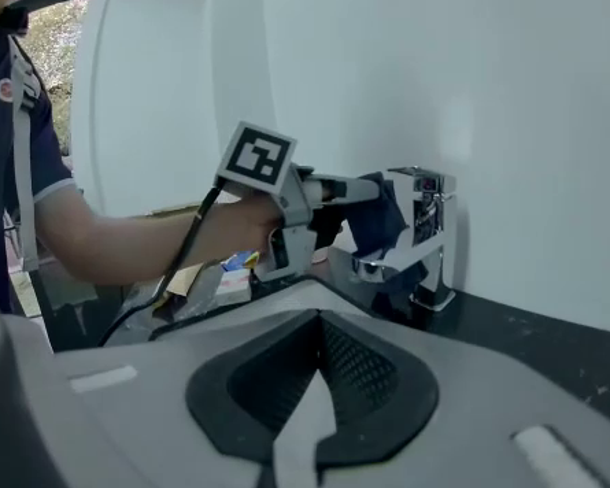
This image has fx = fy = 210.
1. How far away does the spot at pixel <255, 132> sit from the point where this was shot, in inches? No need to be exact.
Around 7 in.
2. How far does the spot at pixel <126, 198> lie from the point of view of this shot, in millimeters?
About 693 mm from the camera.
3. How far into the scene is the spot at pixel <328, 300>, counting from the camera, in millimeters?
Depth: 332 mm.
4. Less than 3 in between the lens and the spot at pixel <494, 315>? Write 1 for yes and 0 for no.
0
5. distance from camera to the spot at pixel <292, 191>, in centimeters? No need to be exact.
Depth: 20 cm.
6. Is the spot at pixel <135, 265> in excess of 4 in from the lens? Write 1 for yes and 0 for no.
1
